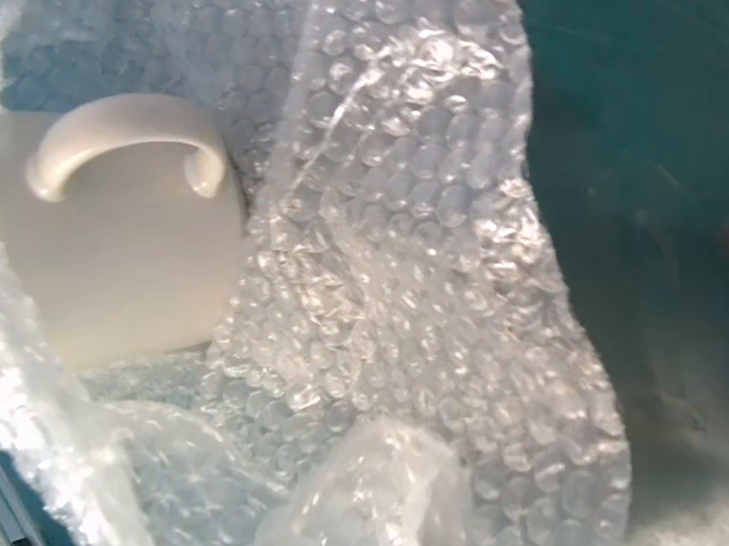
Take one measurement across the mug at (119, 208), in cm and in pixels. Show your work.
True span ≈ 7.8 cm
Opposite edges: (99, 101), (147, 355)
Apparent span = √((147 − 99)² + (355 − 101)²) = 258 px
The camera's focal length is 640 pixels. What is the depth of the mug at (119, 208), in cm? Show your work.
Distance = focal length × true span / apparent span = 640 × 7.8 / 258 = 19.3 cm
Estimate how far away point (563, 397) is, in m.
0.14
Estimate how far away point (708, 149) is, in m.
0.12
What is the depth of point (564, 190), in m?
0.14
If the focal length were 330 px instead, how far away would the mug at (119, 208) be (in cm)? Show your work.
Distance = focal length × true span / apparent span = 330 × 7.8 / 258 = 10.0 cm
